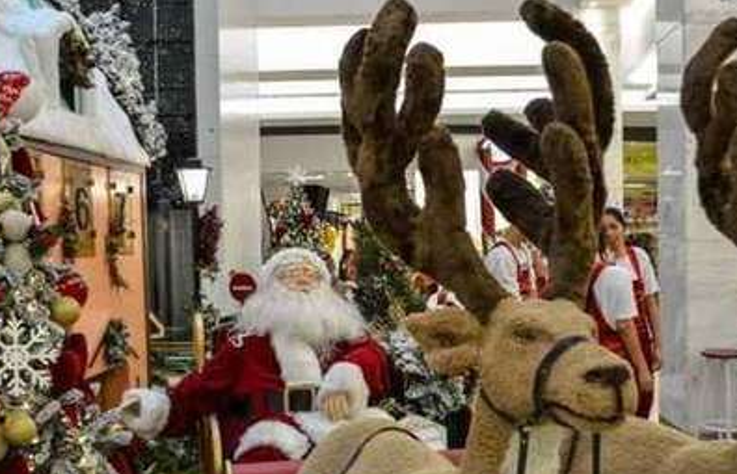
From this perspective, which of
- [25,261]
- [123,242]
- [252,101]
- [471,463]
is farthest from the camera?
[252,101]

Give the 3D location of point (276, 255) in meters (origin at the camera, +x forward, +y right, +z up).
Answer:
(4.75, -0.40, -0.08)

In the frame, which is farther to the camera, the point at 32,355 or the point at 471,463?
the point at 32,355

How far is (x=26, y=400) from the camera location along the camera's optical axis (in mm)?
2940

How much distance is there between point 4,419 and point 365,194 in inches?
51.2

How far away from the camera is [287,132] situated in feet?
69.3

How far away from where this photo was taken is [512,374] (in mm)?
1998

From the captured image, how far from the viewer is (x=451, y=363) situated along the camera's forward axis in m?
2.11

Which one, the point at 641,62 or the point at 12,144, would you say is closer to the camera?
the point at 12,144

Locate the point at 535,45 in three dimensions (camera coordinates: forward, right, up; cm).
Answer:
(1668, 249, 286)

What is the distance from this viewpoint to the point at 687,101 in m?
2.88

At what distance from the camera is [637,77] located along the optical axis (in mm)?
16728

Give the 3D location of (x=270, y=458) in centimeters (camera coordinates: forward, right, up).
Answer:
(412, -37, -84)

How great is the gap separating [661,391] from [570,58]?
253 inches

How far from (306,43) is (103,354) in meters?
10.1

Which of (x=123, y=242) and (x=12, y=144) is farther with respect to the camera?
(x=123, y=242)

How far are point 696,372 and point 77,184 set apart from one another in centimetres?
432

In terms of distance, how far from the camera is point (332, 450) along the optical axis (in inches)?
107

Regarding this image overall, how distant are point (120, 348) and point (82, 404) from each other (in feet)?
13.8

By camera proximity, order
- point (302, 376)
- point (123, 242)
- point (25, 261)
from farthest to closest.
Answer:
point (123, 242) → point (302, 376) → point (25, 261)

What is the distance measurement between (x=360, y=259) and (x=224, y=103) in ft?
14.7

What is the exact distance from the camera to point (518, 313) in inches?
81.1

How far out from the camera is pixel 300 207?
7.40 m
